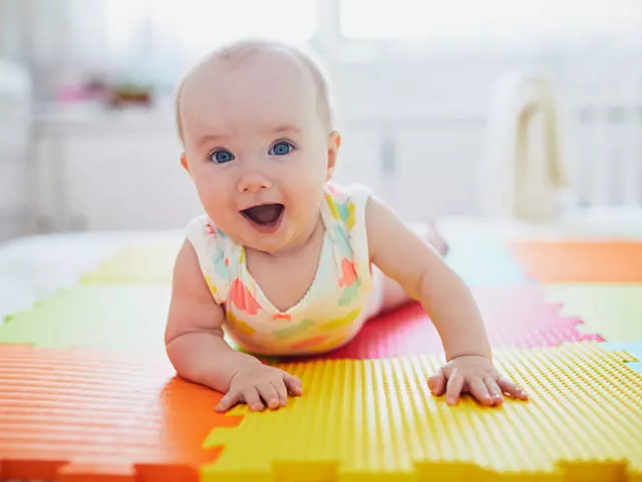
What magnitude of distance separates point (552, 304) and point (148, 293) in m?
0.70

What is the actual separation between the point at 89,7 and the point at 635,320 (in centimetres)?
221

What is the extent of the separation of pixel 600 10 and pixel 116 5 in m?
1.70

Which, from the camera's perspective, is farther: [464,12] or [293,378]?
[464,12]

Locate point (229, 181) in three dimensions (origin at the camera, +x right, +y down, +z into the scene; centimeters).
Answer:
(-10, -6, 74)

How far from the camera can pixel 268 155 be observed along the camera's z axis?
75 centimetres

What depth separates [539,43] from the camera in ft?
8.21

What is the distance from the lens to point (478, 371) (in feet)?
2.35

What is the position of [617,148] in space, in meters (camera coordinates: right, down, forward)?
(1.04, -0.32, 2.49)

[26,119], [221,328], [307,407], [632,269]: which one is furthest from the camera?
[26,119]

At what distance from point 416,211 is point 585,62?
788mm

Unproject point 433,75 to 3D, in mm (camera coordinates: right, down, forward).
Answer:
(415, -606, 2623)

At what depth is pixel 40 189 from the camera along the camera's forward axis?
255 cm

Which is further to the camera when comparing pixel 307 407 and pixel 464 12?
pixel 464 12

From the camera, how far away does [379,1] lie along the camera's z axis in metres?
2.54

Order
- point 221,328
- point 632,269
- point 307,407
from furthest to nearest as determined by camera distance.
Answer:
point 632,269 > point 221,328 > point 307,407

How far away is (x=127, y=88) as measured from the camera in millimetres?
2549

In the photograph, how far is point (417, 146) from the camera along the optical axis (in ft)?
8.24

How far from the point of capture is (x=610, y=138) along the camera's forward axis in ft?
8.18

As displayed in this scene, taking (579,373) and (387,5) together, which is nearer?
(579,373)

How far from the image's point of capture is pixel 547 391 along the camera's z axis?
709 millimetres

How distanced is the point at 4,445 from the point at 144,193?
78.7 inches

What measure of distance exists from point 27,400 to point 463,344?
45 cm
